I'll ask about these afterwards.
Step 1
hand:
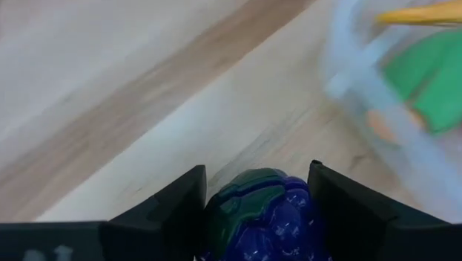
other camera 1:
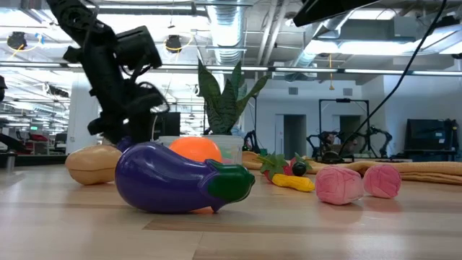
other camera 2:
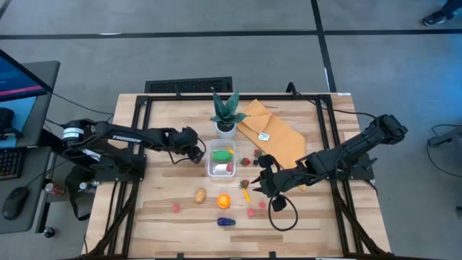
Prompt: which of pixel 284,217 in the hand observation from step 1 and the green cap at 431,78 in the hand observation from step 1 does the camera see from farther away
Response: green cap at 431,78 in the hand observation from step 1

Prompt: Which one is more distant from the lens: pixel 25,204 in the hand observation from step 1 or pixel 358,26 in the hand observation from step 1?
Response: pixel 358,26 in the hand observation from step 1

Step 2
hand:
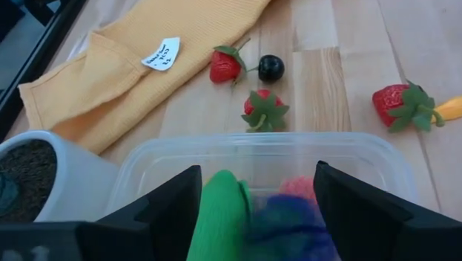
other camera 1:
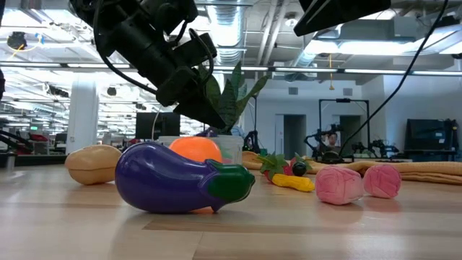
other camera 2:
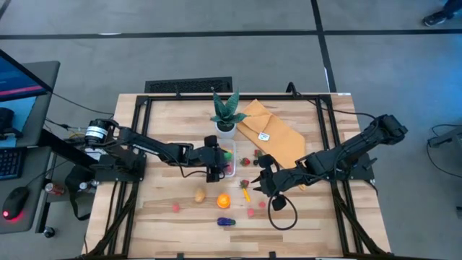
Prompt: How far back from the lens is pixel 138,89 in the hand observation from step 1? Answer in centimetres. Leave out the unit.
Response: 14.2

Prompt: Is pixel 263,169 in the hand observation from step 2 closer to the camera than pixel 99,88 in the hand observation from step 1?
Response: No

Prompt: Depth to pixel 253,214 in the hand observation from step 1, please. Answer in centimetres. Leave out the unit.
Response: 7.5

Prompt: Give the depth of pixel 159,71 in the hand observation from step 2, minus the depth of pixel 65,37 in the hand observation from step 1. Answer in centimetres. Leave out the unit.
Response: 13.6

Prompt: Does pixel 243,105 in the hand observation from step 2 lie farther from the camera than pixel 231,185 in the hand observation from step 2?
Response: Yes

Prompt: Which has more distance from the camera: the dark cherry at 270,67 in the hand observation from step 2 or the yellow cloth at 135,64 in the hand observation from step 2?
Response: yellow cloth

